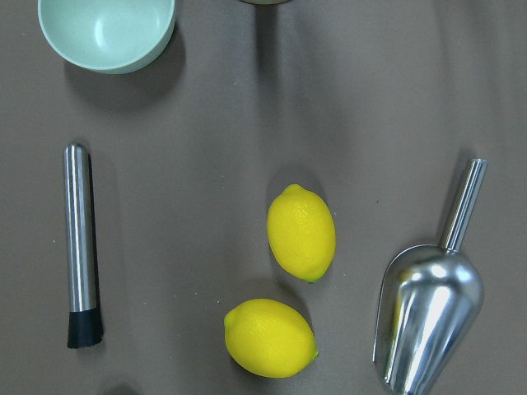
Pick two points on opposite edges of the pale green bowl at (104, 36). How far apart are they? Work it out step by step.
Real size ≈ 11.9 cm
Edge pixels: (45, 37), (170, 37)
Apparent size = 170 - 45 = 125 px
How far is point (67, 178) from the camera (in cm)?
39.3
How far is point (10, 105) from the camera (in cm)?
42.0
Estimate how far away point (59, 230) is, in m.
0.408
